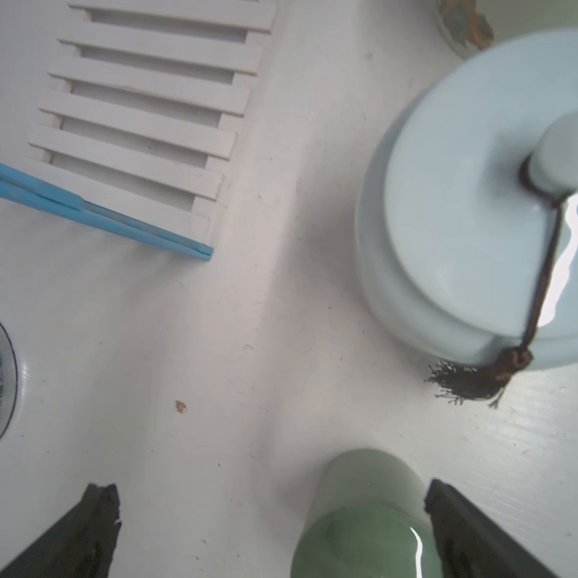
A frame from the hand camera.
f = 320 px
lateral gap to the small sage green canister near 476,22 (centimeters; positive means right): 13.5
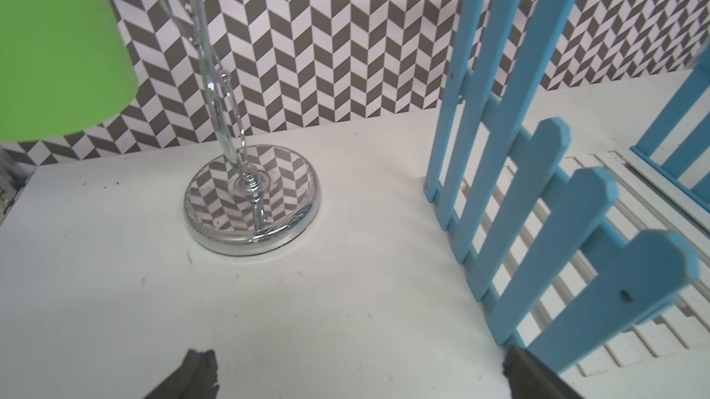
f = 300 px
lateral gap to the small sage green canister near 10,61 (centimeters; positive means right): -12.9
